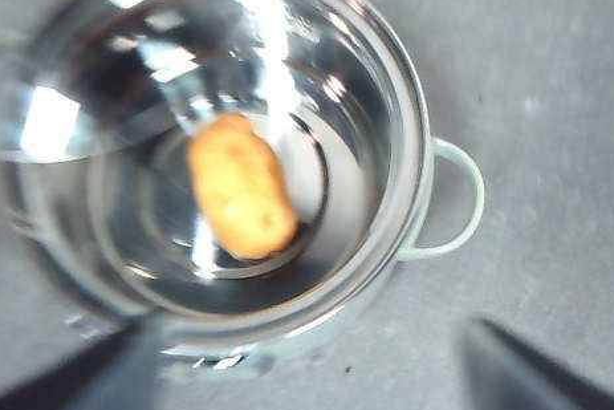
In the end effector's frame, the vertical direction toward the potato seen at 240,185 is down.
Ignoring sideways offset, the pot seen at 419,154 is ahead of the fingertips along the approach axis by 20 cm.
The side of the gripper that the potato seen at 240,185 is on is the left.
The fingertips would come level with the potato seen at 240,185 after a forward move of 21 cm.
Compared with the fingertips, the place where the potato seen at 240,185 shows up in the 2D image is higher.
